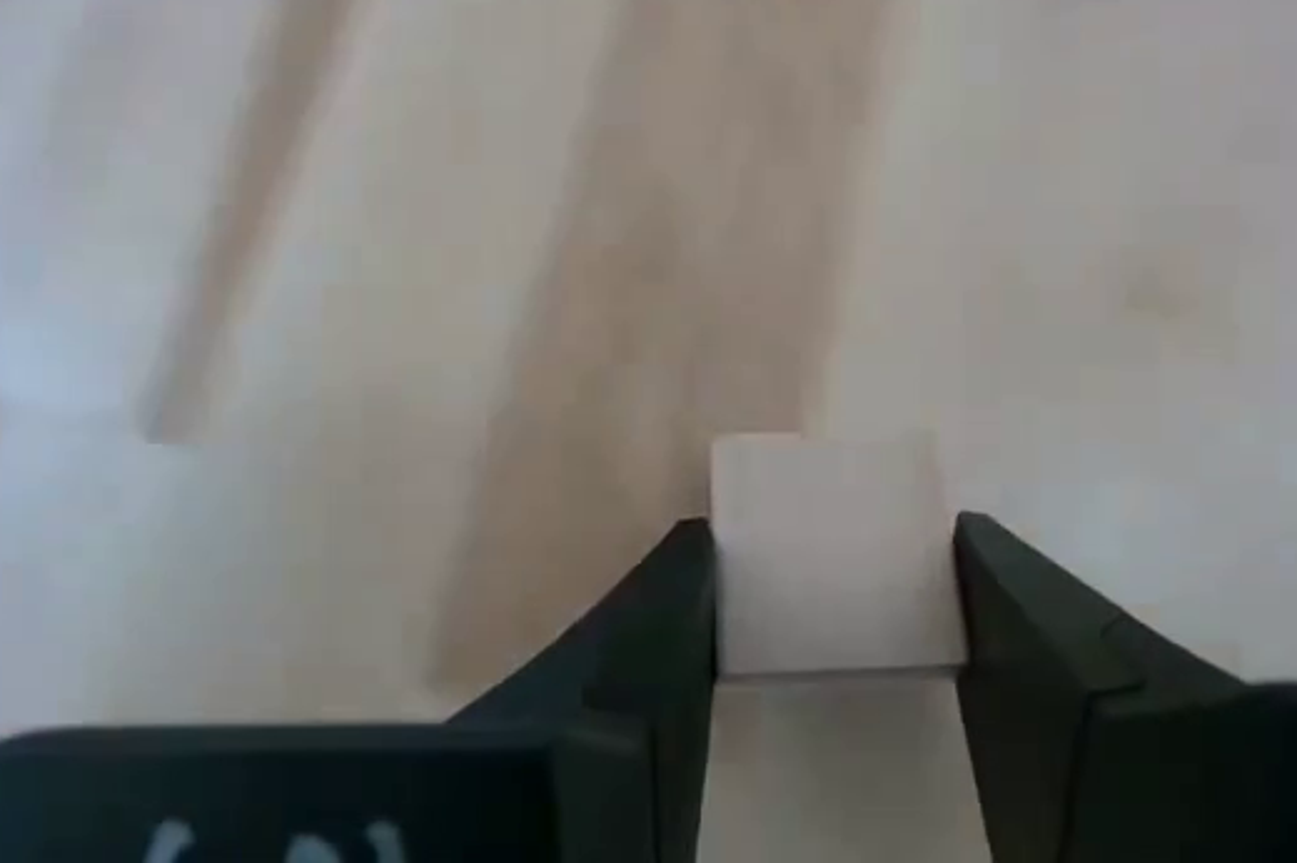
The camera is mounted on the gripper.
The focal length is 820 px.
> Could you estimate how far the plain wood block at pixel (839, 602) is from the camera? Tell me briefly.
Approximately 0.092 meters.
> How wide should I open the fingers to get around the plain wood block at pixel (839, 602)? Tell me briefly.
I'd estimate 0.027 meters.
